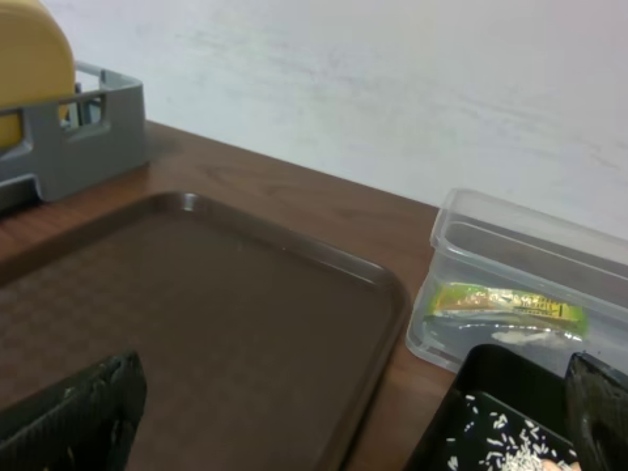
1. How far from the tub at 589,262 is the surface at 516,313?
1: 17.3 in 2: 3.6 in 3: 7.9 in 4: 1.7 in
2: 3.6 in
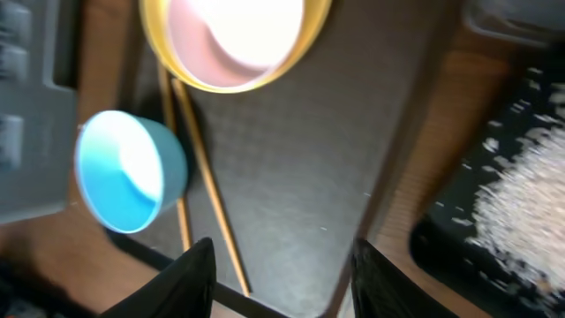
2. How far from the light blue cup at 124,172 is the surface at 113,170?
0.5 in
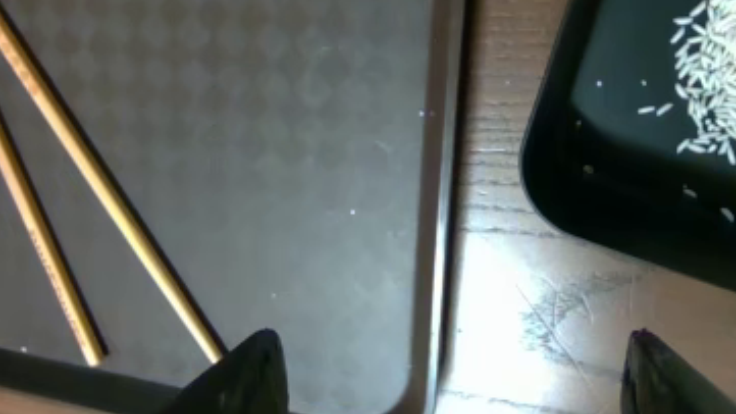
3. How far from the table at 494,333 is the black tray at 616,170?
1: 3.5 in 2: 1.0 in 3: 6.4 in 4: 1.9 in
1: 3.5 in
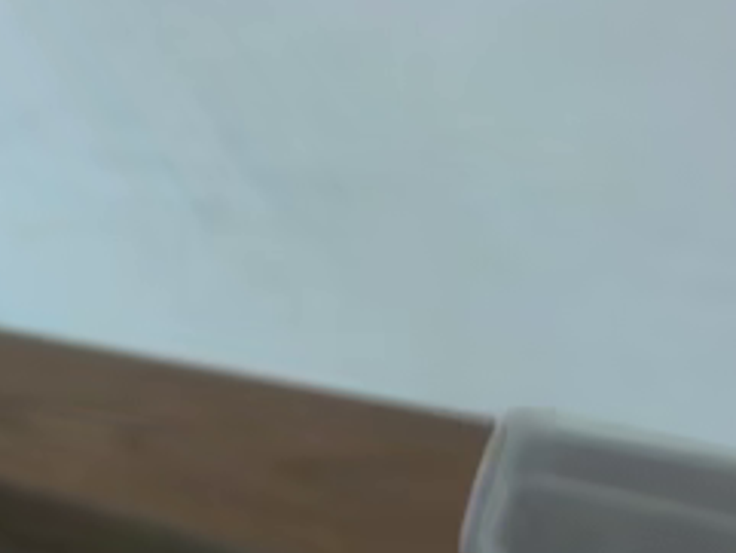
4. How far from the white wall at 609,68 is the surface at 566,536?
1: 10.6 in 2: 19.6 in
1: 10.6 in
